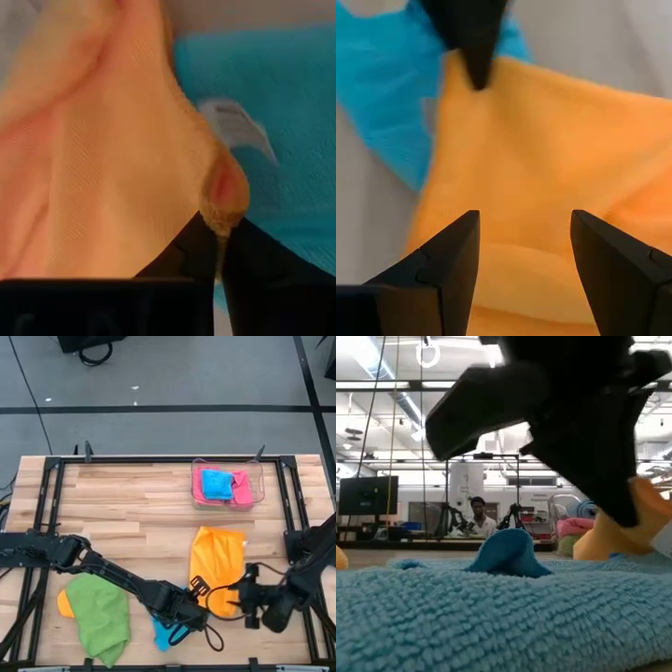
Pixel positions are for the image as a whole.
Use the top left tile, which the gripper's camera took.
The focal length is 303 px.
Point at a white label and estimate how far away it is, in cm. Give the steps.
Location: (233, 126)
Edges: (206, 98), (272, 162)
Span in pixels = sqrt((272 - 206)**2 + (162 - 98)**2) = 92 px
True span ~ 3.8 cm
Distance = focal length * true span / span in pixels = 303 * 3.8 / 92 = 12.5 cm
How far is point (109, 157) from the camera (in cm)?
15.9
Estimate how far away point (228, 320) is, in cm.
16.1
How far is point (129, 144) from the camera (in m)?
0.151
